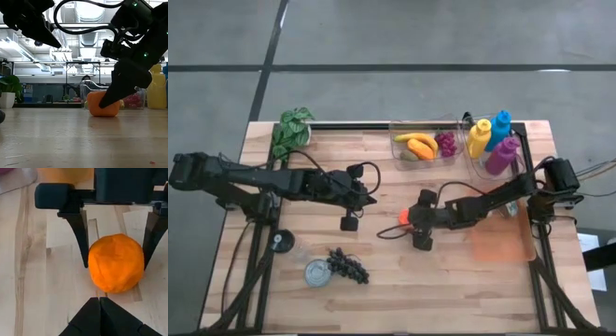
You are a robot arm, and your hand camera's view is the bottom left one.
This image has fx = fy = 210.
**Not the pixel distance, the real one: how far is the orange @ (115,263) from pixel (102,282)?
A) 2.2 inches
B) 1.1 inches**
B)

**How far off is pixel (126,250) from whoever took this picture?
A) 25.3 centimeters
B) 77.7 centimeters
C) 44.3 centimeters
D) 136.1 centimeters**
A)

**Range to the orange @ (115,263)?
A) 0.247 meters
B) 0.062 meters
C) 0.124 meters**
A)

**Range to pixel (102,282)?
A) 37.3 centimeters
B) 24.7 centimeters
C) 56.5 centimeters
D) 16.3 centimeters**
B)

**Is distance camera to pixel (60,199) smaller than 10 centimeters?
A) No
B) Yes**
A)

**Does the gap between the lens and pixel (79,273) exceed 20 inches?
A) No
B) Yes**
A)

